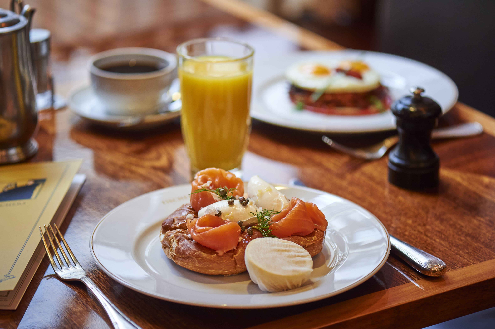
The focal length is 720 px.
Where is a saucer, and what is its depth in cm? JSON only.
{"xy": [101, 118], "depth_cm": 91.3}
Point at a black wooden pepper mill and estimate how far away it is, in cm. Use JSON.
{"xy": [414, 142], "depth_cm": 78.2}
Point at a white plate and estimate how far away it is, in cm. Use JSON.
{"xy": [184, 285], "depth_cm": 60.7}
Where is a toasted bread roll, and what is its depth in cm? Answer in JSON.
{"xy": [207, 255], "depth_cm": 61.3}
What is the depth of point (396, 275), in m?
0.647
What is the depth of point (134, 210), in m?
0.695
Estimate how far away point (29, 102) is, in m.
0.819
